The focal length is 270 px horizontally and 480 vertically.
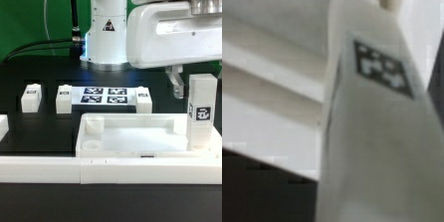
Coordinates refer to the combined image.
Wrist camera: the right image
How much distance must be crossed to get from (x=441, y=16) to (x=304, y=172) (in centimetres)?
9.4

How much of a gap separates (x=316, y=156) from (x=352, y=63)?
0.253 ft

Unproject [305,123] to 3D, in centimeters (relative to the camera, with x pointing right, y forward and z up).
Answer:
(-1.6, 16.0, -0.4)

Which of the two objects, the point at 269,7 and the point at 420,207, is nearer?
the point at 420,207

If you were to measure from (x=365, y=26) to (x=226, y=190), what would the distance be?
14.0cm

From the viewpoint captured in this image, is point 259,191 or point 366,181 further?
point 259,191

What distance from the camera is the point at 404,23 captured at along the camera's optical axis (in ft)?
0.506

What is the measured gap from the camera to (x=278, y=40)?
0.177 m

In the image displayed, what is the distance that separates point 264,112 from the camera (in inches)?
6.19

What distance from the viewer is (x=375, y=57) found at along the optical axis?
0.338 ft

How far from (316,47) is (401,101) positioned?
0.336ft

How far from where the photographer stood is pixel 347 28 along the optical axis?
113mm

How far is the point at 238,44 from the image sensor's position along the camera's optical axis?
0.542 feet

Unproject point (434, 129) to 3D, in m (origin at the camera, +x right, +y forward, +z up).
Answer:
(0.031, 0.083, -0.003)

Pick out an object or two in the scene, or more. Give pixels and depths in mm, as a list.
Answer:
- leg (378, 181): 59 mm

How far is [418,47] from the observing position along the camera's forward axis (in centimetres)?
15.8

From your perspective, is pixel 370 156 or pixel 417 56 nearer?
pixel 370 156

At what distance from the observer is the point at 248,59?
164 millimetres
